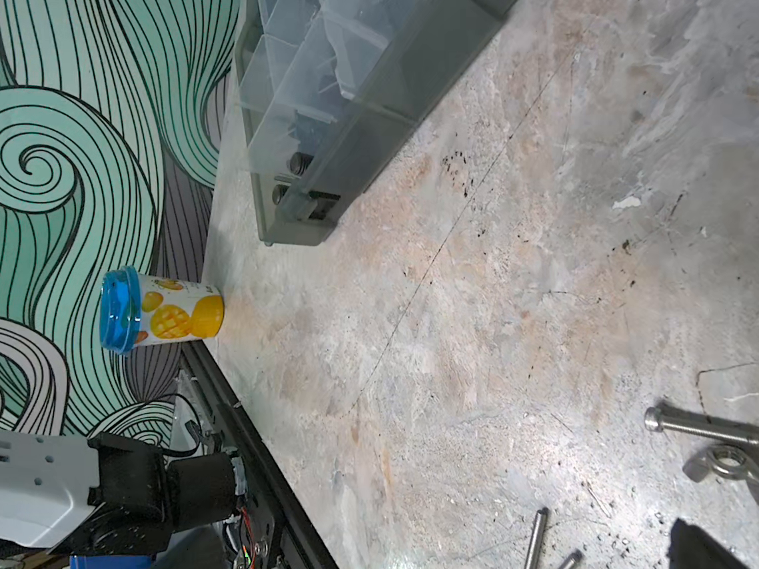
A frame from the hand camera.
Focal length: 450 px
Along the gripper's pointing direction, the wing nut at pixel (731, 466) lies ahead of the fingertips by 5.0 centimetres.
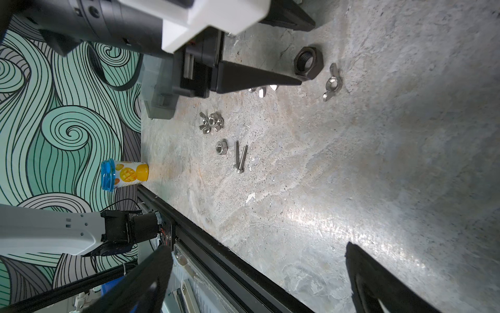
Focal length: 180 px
Along the gripper's pointing direction, the black rail at pixel (216, 244) lies ahead of the fingertips by 13.6 centimetres.
